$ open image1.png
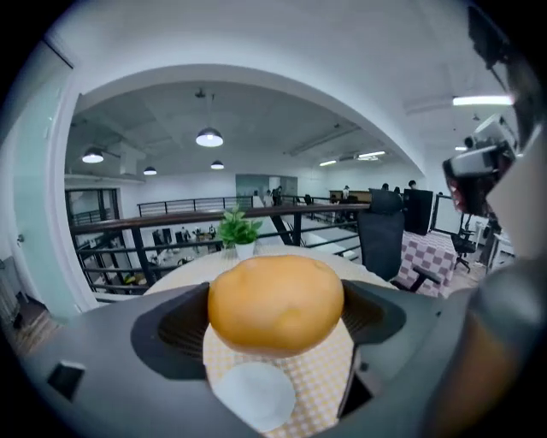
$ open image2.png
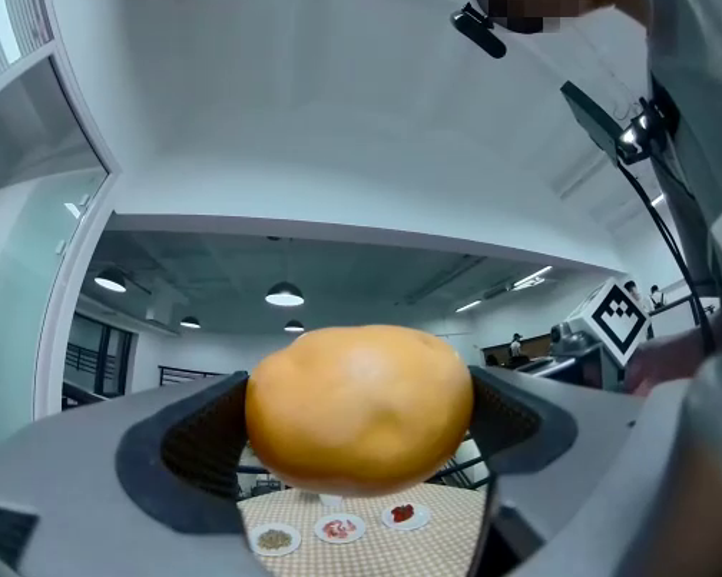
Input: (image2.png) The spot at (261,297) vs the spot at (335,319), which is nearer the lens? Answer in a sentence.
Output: The spot at (261,297) is nearer.
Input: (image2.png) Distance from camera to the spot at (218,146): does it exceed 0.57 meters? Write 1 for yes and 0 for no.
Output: 1
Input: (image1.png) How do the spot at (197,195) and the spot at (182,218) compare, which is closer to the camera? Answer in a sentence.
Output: The closer one is the spot at (182,218).
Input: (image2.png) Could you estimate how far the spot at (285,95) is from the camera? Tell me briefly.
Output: 1.55 meters or so.
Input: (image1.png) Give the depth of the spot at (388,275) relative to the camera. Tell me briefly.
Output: Depth: 0.64 meters.
